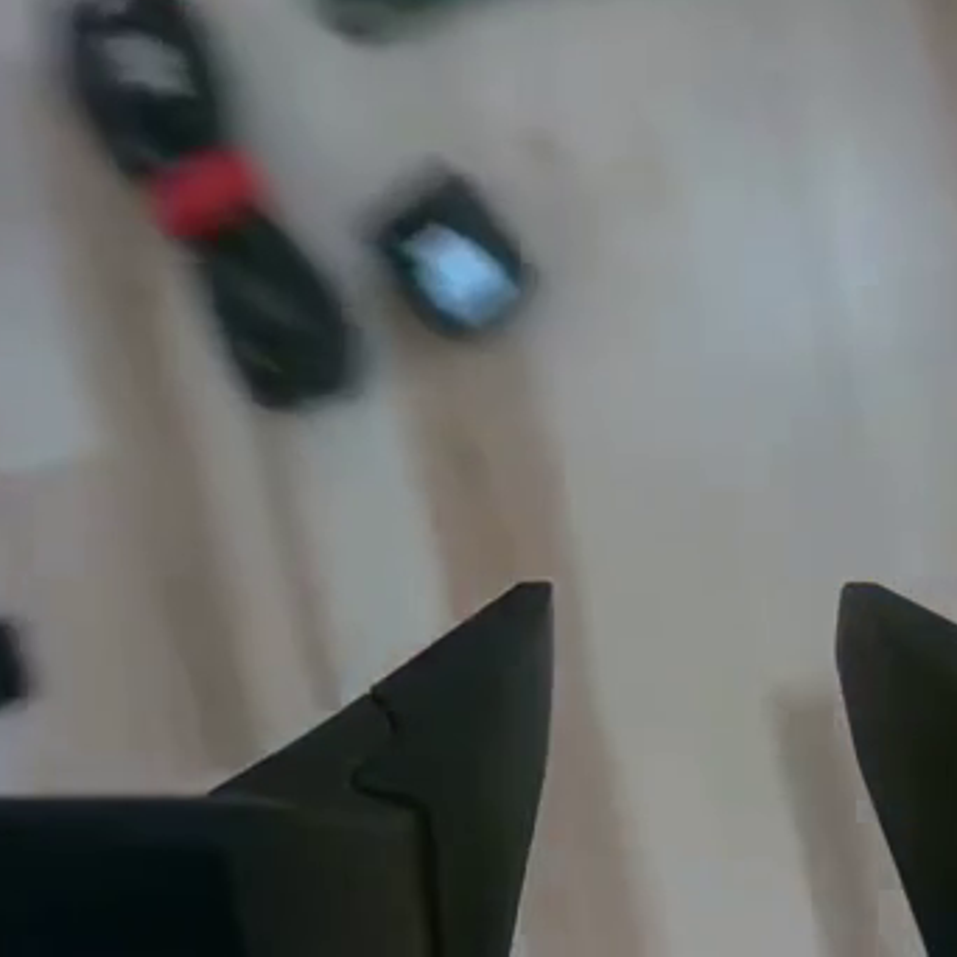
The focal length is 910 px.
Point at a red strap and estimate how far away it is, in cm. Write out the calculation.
Pixel: (202, 191)
Edge pixels: (155, 217), (250, 170)
Span in the image = sqrt((250 - 155)**2 + (217 - 170)**2) = 106 px
Real span ~ 2.7 cm
Distance = focal length * real span / span in the image = 910 * 2.7 / 106 = 23.2 cm
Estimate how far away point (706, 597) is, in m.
0.278
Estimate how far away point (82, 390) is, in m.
0.259
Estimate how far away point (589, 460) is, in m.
0.273
